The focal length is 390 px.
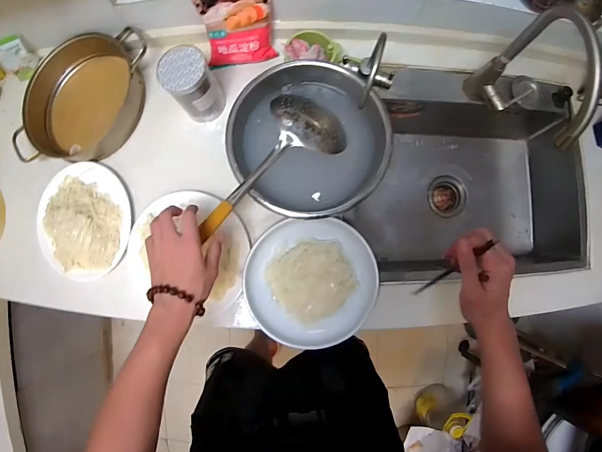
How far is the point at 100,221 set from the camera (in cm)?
68.8

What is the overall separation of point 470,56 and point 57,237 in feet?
3.130

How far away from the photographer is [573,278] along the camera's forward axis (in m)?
0.707

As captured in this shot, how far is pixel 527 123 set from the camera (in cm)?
85.7

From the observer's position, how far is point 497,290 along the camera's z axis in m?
0.391

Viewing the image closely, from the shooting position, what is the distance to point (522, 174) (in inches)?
36.38

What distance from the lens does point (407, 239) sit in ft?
3.051

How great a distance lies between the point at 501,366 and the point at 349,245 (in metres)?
0.358

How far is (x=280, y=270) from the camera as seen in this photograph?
683 millimetres

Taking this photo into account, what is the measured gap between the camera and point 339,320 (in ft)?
2.179

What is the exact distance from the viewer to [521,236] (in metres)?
0.911

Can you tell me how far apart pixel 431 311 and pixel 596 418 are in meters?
0.492

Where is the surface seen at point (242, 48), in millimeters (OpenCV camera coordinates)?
(-112, -336, 672)

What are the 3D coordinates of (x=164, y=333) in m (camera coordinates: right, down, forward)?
(-0.163, 0.131, 0.432)

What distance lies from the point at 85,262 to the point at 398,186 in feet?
2.482

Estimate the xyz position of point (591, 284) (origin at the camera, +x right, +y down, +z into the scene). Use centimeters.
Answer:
(65.8, 14.7, 68.7)
